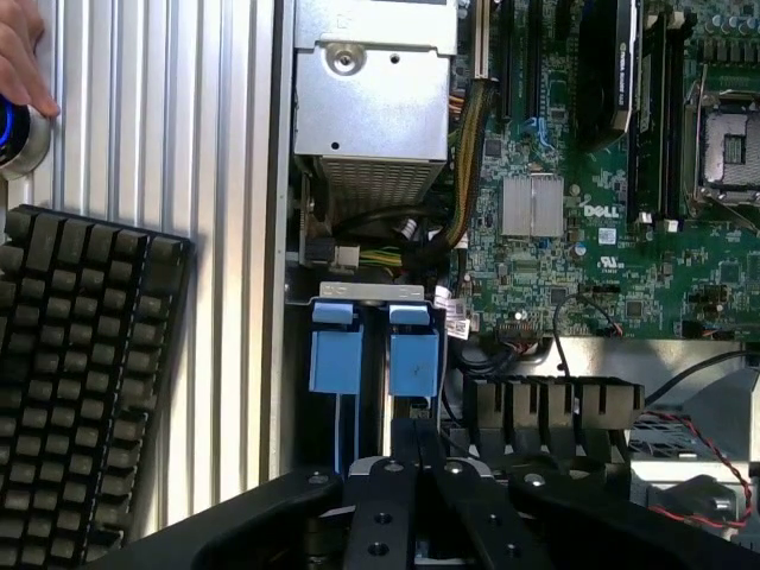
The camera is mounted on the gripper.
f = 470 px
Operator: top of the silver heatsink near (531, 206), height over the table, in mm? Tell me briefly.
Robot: The top of the silver heatsink near (531, 206) is 24mm above the table.
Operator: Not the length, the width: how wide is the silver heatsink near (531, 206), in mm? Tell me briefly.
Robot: The true width of the silver heatsink near (531, 206) is 44mm.
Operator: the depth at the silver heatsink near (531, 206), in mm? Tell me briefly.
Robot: Looking through the camera, the silver heatsink near (531, 206) is about 335mm away.
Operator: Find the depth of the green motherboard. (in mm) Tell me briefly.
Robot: From where the picture was taken, the green motherboard is about 349mm away.
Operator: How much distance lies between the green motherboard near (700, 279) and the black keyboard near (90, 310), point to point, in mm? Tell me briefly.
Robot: Between the green motherboard near (700, 279) and the black keyboard near (90, 310), the distance is 441mm.
